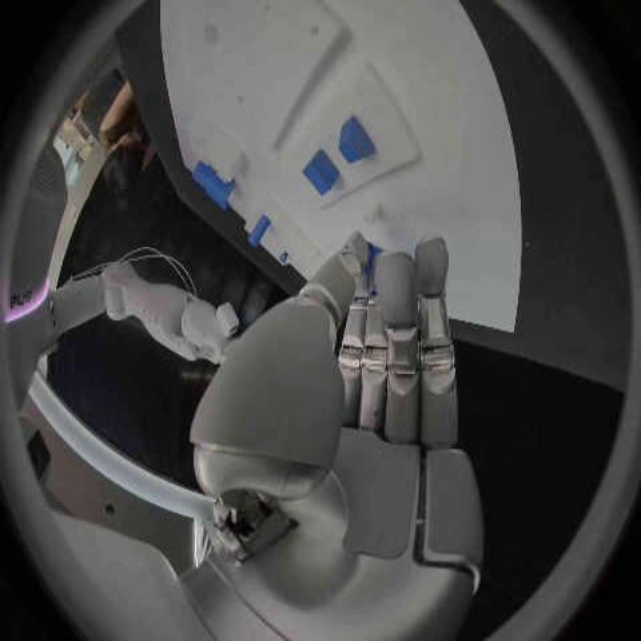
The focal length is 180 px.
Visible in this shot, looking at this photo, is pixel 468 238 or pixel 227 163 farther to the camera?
pixel 227 163

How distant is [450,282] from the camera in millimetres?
146

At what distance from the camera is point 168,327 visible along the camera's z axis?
0.334 m

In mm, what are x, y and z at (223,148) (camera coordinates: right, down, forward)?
(-110, -153, 149)

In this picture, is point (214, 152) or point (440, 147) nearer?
point (440, 147)

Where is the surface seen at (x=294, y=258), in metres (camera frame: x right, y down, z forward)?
(-0.053, -0.091, 0.325)

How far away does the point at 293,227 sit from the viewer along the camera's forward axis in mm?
233

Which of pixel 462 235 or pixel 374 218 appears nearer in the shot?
pixel 462 235

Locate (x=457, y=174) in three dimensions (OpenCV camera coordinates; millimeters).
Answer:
(78, -68, 75)

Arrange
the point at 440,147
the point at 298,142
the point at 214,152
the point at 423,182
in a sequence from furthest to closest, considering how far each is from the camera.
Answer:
1. the point at 214,152
2. the point at 298,142
3. the point at 423,182
4. the point at 440,147

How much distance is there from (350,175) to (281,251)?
0.229 m

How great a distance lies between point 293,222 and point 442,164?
18.7 cm

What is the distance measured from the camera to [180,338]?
348 mm

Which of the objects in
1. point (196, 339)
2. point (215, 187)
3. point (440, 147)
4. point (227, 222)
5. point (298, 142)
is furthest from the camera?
point (227, 222)

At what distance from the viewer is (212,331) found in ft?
1.203

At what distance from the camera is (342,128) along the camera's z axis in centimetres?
8.4

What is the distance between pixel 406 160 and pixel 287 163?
111mm

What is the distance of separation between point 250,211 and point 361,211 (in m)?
0.216

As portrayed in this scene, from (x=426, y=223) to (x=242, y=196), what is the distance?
26.6 centimetres

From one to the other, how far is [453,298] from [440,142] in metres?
0.130

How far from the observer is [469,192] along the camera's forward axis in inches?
3.06

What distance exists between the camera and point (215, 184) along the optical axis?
0.680ft

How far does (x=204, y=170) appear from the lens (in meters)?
0.194
